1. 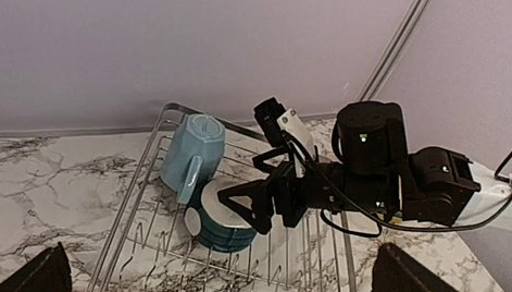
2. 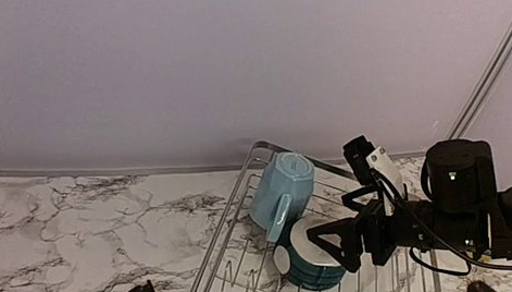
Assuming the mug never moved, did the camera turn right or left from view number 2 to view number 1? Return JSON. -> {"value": "right"}
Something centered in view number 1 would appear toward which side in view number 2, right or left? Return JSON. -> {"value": "right"}
